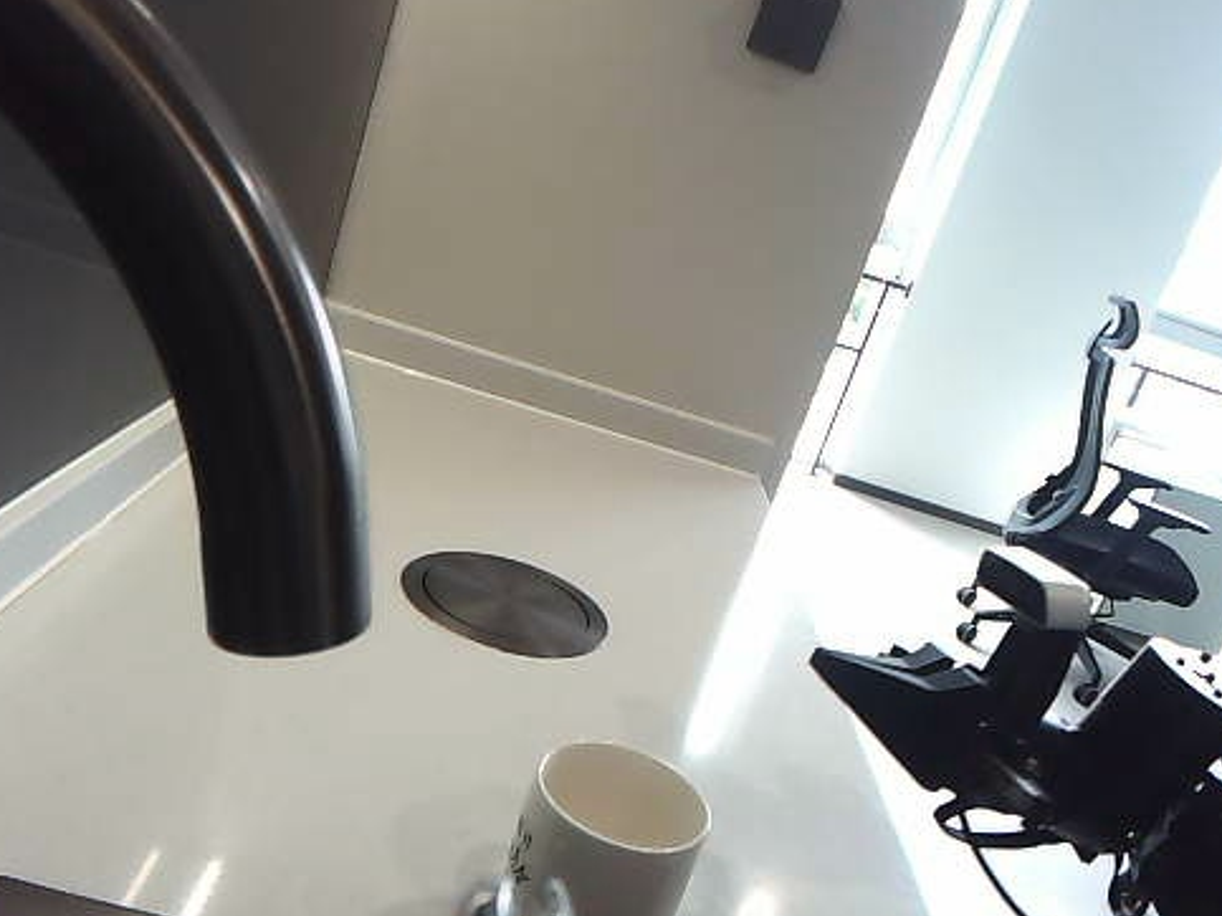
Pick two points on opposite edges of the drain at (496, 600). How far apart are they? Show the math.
Physical span ≈ 16.3 cm
Endpoints: (403, 570), (602, 636)
Span in pixels = √((602 - 403)² + (636 - 570)²) = 210 px
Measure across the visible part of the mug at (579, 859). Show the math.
Physical span ≈ 8.1 cm
Endpoints: (518, 835), (680, 901)
Span in pixels = √((680 - 518)² + (901 - 835)²) = 175 px
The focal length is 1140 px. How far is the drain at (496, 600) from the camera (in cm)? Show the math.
Depth = focal length · physical span / span in pixels = 1140 · 16.3 / 210 = 88.5 cm
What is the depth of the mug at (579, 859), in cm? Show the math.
Depth = focal length · physical span / span in pixels = 1140 · 8.1 / 175 = 52.8 cm
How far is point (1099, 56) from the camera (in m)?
3.39
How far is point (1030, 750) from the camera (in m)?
0.61
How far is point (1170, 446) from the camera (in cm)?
387.1
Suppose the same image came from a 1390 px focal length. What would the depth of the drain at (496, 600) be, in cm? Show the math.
Depth = focal length · physical span / span in pixels = 1390 · 16.3 / 210 = 107.9 cm
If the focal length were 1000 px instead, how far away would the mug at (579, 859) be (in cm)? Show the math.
Depth = focal length · physical span / span in pixels = 1000 · 8.1 / 175 = 46.3 cm
